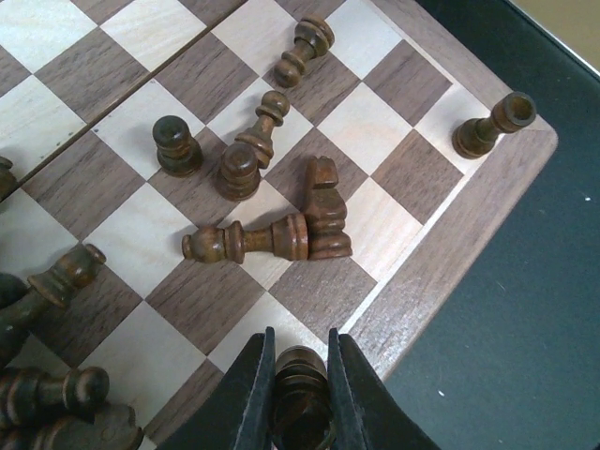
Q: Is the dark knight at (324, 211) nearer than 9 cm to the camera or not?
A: No
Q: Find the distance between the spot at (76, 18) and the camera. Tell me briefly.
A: Close to 14 cm.
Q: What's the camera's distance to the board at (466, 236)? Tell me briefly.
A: Its depth is about 15 cm.
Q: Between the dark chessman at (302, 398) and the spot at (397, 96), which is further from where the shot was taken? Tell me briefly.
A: The spot at (397, 96) is more distant.
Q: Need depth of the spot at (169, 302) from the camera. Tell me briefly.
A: Looks like 13 cm.
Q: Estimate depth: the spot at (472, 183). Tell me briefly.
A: It's roughly 16 cm from the lens.
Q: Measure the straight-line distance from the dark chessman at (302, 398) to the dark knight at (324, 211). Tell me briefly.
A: Around 7 cm, point to point.
